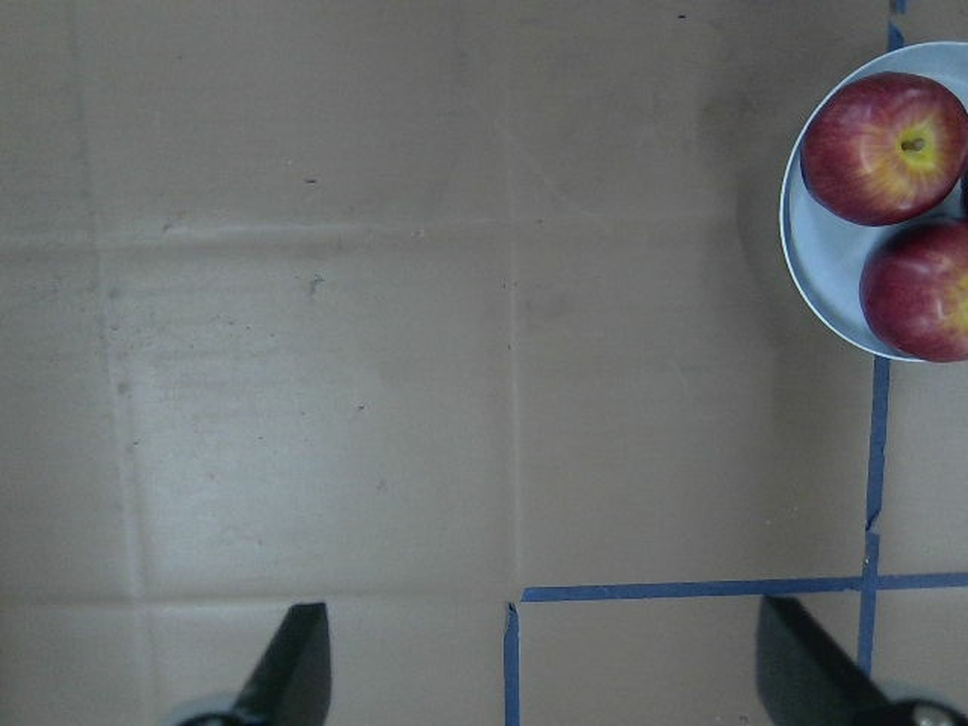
### How far must the arm move sideways so the gripper is aligned with the plate at (x=817, y=257)?
7.2 in right

### Teleop question: on the wrist feed, do I drive up or down to aim at the plate at (x=817, y=257)?
Up

### How far forward is the plate at (x=817, y=257), measured from the fingertips along where the gripper points?
10.7 in

